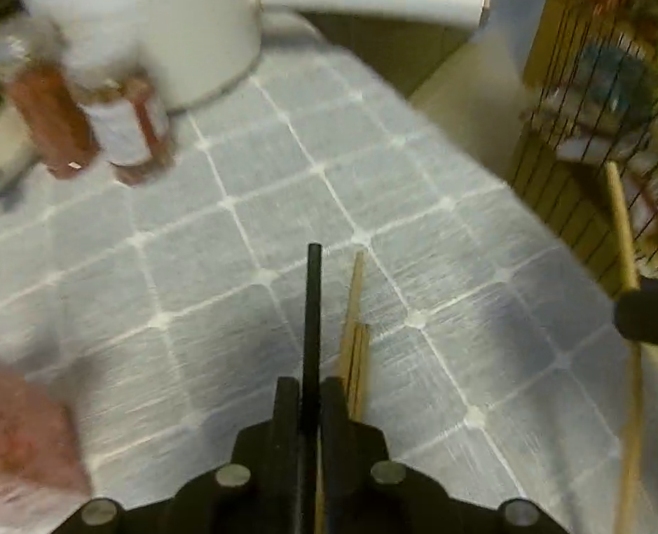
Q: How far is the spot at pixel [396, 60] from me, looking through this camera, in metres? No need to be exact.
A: I'd say 0.73 metres.
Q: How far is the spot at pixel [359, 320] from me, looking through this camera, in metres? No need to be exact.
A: I'd say 0.26 metres.
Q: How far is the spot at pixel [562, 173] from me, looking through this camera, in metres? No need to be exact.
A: I'd say 0.49 metres.
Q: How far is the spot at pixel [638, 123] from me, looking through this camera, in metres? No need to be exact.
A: I'd say 0.35 metres.
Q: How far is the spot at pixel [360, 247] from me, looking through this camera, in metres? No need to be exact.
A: I'd say 0.29 metres.
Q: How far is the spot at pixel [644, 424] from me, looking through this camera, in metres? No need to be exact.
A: I'd say 0.21 metres.
